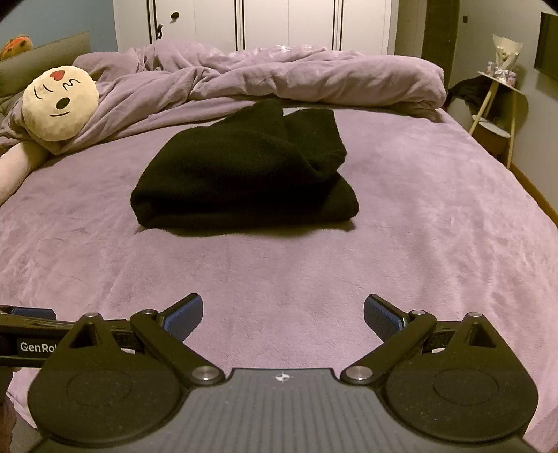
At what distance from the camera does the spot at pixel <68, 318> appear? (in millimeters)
211 mm
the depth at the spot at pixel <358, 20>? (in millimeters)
1449 mm
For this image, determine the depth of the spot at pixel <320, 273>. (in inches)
10.1 in
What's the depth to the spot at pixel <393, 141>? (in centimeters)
49.1 cm
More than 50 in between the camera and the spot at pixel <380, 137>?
no
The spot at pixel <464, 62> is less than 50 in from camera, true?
no
